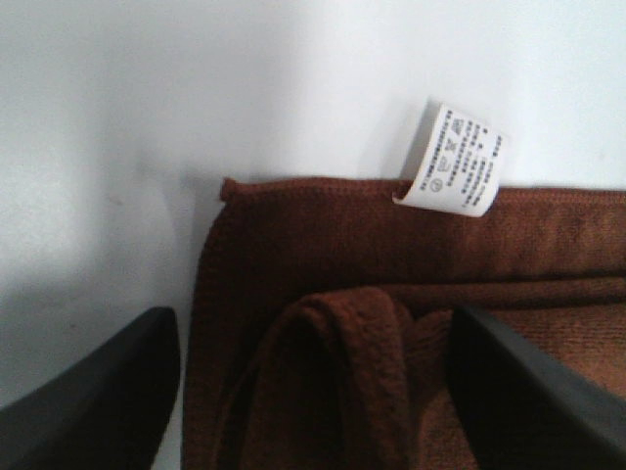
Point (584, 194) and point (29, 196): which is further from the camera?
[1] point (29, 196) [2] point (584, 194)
[2]
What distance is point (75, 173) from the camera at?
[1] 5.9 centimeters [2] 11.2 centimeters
[2]
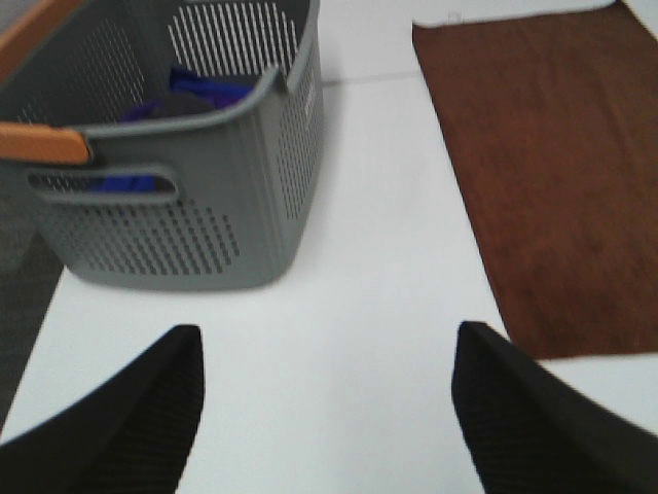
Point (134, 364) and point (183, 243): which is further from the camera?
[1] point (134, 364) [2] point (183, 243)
[2]
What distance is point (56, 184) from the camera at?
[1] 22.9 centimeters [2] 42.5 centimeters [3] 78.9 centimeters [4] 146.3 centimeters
[2]
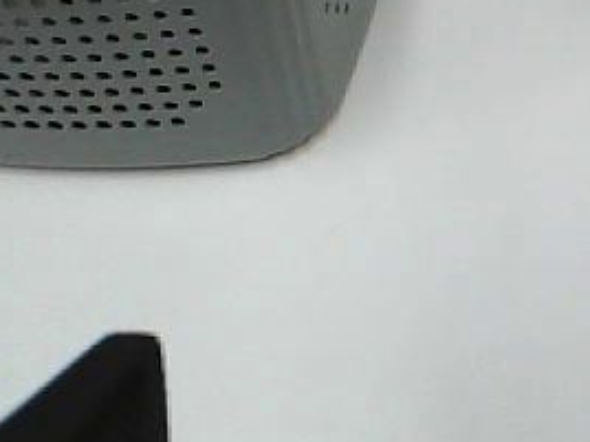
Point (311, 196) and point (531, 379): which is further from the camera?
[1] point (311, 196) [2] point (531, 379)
[1]
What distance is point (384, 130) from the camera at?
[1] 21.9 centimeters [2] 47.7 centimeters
[2]
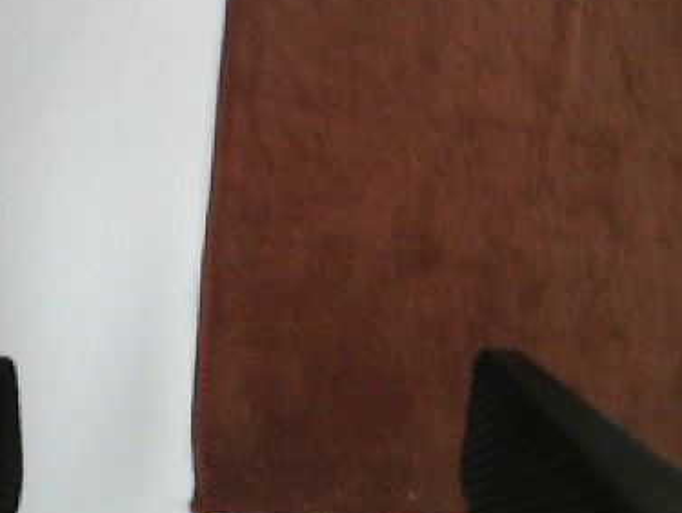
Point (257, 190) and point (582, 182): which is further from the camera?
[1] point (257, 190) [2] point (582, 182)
[2]
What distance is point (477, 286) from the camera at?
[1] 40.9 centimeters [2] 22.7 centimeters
[1]
